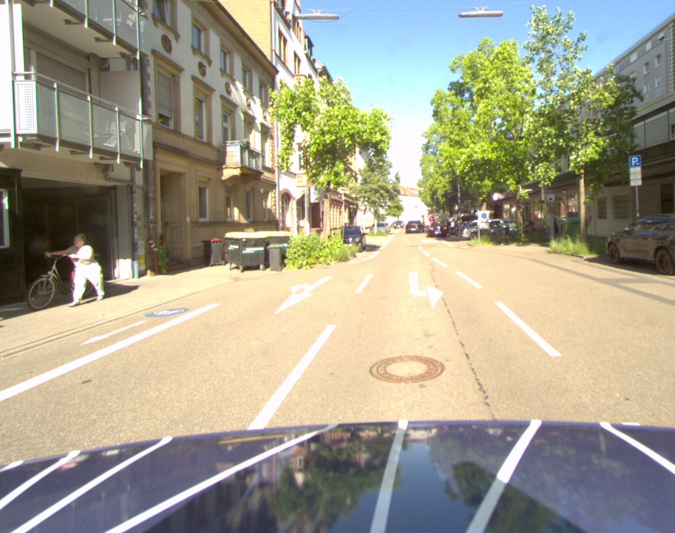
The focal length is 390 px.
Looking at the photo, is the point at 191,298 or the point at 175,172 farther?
the point at 175,172

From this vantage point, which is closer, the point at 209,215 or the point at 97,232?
the point at 97,232

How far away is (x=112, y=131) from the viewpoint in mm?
9952

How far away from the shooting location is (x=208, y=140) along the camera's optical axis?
1701cm

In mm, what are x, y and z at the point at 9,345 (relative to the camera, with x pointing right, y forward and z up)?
(-4907, 7209, -1142)

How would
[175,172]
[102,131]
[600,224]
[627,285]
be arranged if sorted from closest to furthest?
[627,285], [102,131], [175,172], [600,224]

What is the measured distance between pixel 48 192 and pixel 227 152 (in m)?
6.40

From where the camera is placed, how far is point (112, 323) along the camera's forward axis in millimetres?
8423

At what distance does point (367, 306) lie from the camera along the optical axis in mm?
7989

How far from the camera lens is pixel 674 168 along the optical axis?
14.9m

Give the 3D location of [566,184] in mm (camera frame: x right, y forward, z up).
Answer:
(15959, 24480, 5565)

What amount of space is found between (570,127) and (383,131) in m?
9.51

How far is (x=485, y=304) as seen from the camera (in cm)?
746

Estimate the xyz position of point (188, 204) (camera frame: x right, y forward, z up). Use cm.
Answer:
(-523, 1543, 235)

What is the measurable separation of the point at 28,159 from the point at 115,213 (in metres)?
3.12

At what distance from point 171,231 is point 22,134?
7.51m

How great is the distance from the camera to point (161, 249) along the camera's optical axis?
1365 centimetres

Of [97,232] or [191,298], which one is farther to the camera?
[97,232]

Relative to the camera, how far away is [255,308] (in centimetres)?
878

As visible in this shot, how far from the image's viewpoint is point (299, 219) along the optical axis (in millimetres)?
29576

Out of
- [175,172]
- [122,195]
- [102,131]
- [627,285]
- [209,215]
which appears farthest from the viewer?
[209,215]

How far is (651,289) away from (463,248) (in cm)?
1356

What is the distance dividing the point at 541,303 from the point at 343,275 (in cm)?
683
